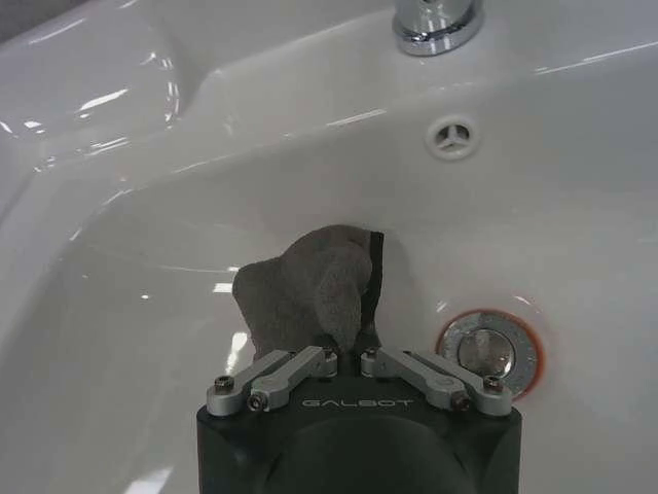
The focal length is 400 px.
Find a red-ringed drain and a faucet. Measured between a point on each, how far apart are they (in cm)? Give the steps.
Red-ringed drain: at (488, 350), depth ~ 25.7 cm
Faucet: at (437, 21), depth ~ 20.8 cm
Gap in the image plane ~ 19.2 cm
Depth gap = 25.7 - 20.8 = 4.9 cm
Total distance = sqrt(gap in the image plane**2 + depth gap**2) = sqrt(19.2**2 + 4.9**2) = 19.8 cm
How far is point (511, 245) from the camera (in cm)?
25.2
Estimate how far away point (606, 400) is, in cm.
22.4
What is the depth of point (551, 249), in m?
0.247
